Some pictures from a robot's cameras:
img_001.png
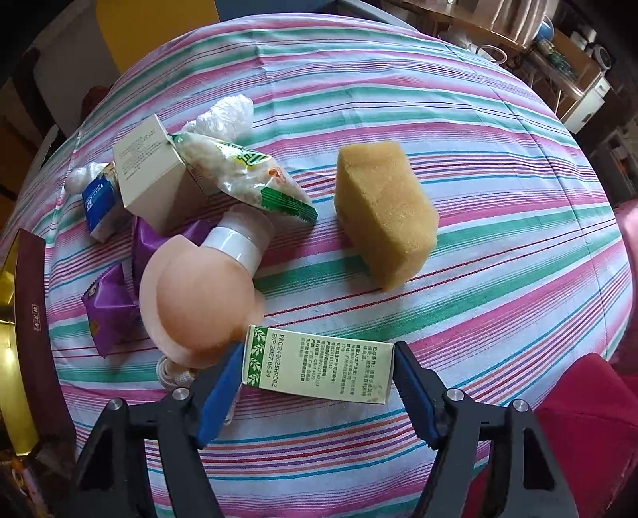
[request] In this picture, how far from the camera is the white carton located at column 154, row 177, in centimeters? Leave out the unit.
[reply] 12.3
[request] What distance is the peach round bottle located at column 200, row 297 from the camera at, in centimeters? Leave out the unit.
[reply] 10.8
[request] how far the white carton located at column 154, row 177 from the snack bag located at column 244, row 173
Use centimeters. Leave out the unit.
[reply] 6.4
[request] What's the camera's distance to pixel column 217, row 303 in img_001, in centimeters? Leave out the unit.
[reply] 11.2
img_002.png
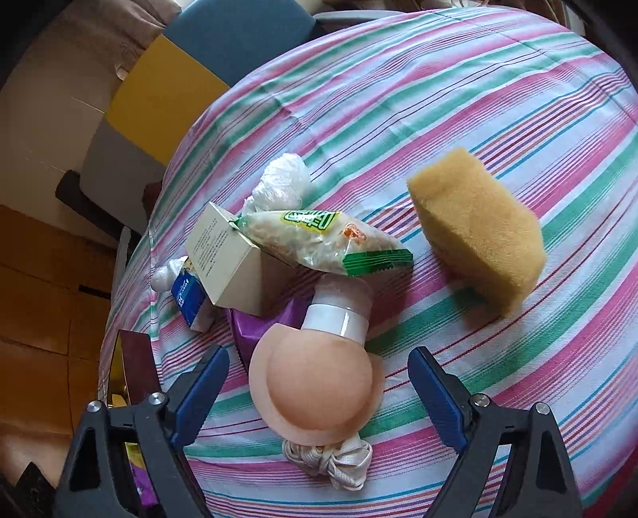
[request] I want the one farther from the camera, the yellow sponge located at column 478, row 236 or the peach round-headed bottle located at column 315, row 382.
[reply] peach round-headed bottle
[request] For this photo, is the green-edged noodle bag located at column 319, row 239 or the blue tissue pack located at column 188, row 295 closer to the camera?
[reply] green-edged noodle bag
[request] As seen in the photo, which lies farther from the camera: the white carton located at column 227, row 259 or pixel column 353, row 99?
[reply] pixel column 353, row 99
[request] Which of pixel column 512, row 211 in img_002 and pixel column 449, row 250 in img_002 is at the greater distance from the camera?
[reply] pixel column 449, row 250 in img_002
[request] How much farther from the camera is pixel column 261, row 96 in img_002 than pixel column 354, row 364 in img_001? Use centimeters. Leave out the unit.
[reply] 16.1
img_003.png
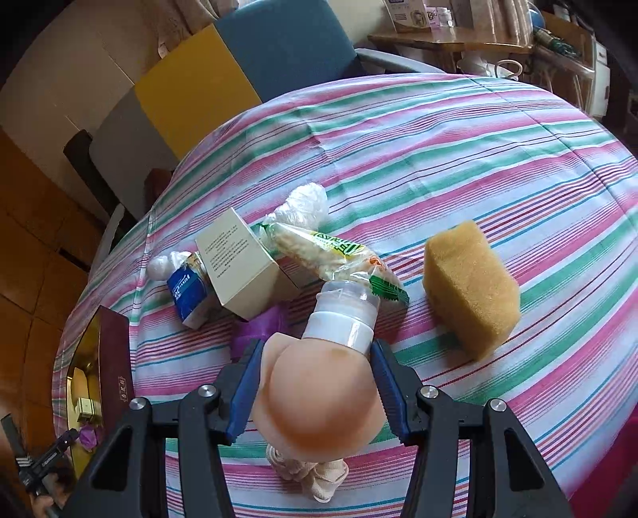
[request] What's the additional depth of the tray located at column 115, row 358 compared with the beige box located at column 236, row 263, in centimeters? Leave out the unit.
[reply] 5.0
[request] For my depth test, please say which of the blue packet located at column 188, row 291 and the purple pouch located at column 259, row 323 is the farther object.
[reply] blue packet
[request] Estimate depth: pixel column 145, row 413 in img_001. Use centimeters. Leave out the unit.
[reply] 5.8
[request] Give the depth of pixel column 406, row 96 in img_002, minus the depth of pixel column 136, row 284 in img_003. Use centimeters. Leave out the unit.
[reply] -16.0
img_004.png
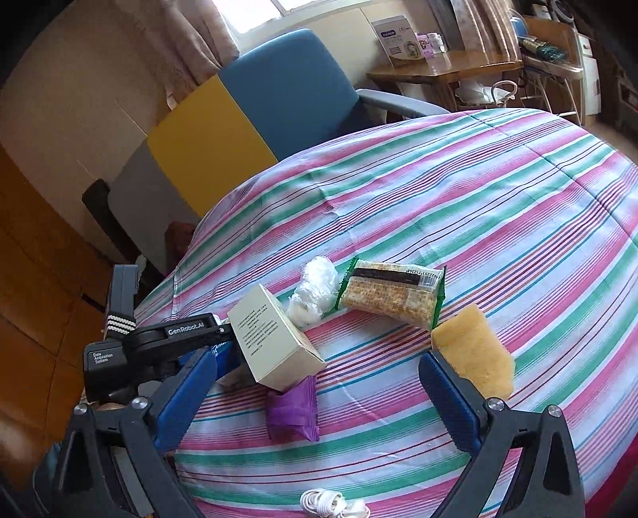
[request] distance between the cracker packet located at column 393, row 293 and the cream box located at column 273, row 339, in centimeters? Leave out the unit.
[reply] 10.8
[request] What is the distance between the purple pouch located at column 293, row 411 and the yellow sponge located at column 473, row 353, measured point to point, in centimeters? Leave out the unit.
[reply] 13.8
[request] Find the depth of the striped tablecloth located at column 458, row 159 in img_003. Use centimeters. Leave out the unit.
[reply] 20.8
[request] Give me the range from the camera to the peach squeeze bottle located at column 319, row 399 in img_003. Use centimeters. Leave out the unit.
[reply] 9.9
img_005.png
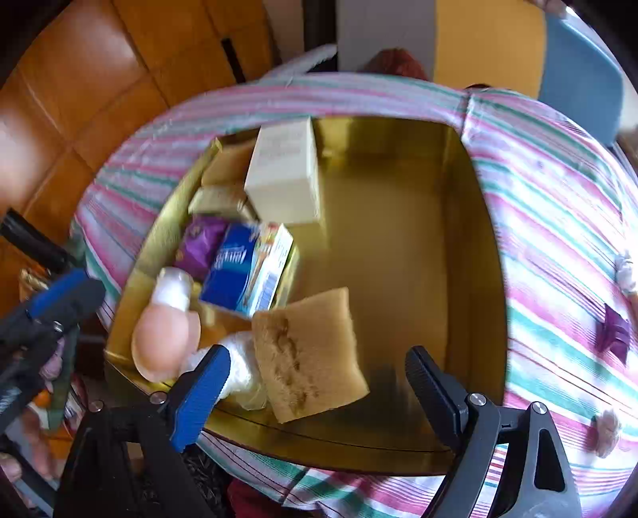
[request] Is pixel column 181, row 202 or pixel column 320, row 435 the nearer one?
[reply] pixel column 320, row 435
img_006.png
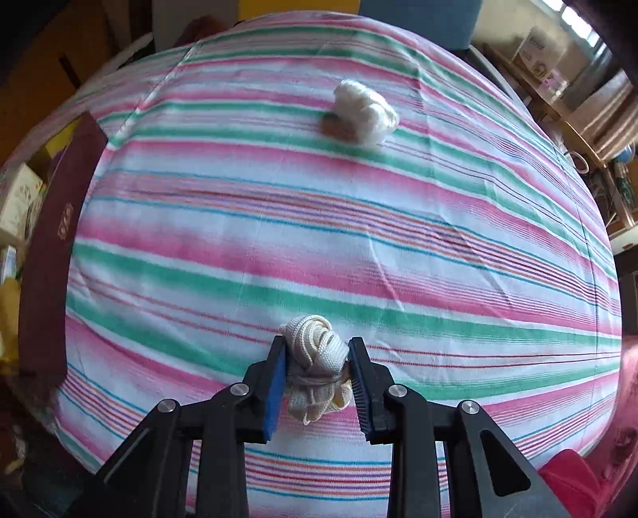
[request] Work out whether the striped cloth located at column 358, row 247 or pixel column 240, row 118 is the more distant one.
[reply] pixel column 240, row 118
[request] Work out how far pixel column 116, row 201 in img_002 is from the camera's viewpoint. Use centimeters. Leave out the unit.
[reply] 74.8
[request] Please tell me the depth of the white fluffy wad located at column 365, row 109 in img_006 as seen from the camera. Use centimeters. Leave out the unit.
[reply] 16.5
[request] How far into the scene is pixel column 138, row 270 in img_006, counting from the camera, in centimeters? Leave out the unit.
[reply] 14.2
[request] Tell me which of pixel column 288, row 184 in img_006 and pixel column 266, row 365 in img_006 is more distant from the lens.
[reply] pixel column 288, row 184 in img_006
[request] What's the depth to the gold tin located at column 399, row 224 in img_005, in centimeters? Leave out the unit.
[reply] 20.0
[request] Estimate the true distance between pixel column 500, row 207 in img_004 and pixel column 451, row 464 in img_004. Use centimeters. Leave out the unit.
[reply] 25.9
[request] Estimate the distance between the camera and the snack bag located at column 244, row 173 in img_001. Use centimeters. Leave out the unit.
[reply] 12.5
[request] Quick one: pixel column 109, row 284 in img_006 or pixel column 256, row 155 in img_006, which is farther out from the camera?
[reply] pixel column 256, row 155 in img_006
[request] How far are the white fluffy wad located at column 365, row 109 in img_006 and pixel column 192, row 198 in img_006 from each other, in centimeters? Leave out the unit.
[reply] 15.6
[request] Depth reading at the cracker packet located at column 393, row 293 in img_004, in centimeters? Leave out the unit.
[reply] 20.1
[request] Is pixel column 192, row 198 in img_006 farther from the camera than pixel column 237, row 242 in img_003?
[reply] no
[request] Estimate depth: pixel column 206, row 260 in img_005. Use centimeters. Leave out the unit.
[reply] 19.4
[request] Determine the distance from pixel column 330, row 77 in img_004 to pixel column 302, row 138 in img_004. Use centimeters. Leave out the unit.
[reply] 25.4
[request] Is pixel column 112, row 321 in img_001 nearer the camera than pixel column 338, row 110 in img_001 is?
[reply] yes
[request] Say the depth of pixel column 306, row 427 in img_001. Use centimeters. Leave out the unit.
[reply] 12.9
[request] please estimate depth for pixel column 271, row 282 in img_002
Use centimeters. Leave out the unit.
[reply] 17.7
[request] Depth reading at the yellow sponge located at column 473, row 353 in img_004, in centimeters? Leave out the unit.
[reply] 11.6
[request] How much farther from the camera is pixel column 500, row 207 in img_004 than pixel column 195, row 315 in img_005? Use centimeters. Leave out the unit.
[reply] 3.9
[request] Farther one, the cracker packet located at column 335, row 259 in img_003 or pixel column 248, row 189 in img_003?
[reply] pixel column 248, row 189 in img_003
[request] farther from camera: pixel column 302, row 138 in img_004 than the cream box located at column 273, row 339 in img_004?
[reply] yes
